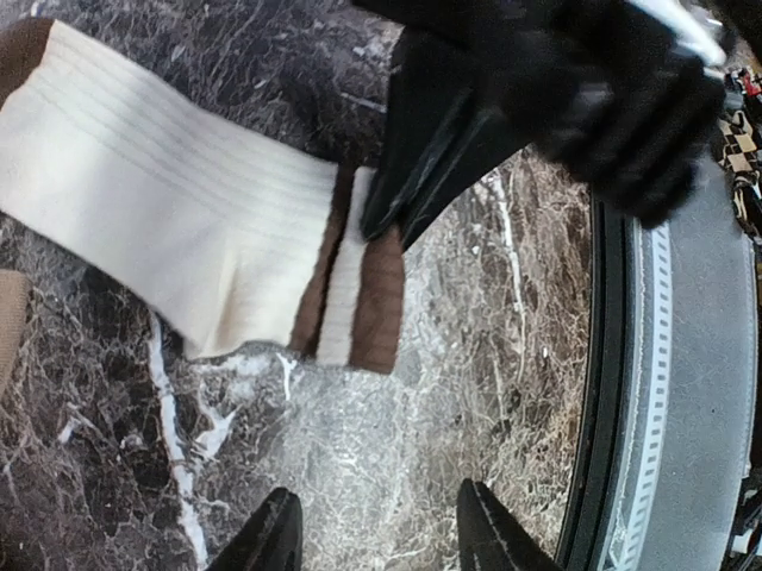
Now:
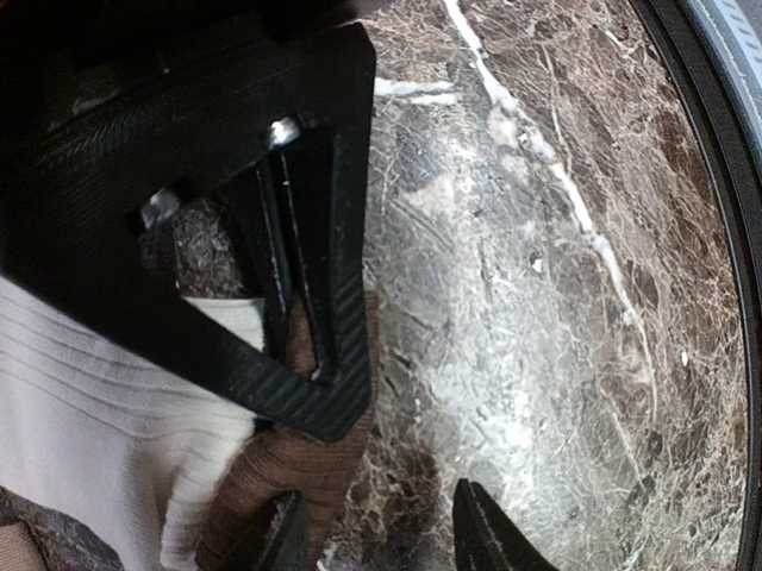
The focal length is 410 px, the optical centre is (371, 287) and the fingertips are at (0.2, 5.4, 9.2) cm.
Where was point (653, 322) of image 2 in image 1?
[530, 318]
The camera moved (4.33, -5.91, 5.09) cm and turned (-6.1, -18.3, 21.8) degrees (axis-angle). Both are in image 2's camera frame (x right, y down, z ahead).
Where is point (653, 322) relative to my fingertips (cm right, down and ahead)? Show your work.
Same point in image 1: (530, 318)
Lens distortion: large, but it mostly cancels out here
Without the rotation = (530, 318) rotated by (6.1, 18.3, -21.8) degrees = (698, 174)
Shift in y = 174 − 322 = -148 px
Pixels from centre = 174 − 287 = -113 px
Depth = (focal length × move down − pixels from centre × move ahead) / shift = (410 × (-5.91) − (-113) × 5.09) / (-148) = (-2423.1 − (-575.17)) / (-148) = -1847.93 / (-148) = 12.5 cm
Right of the camera ≈ 10.3 cm
Down from the camera ≈ 1.3 cm
Offset = (right, down, depth) − fingertips = (10.3, 1.3, 12.5) − (0.2, 5.4, 9.2) = (10.1, -4.1, 3.3) cm
Would closing now pinch that exact spot? no
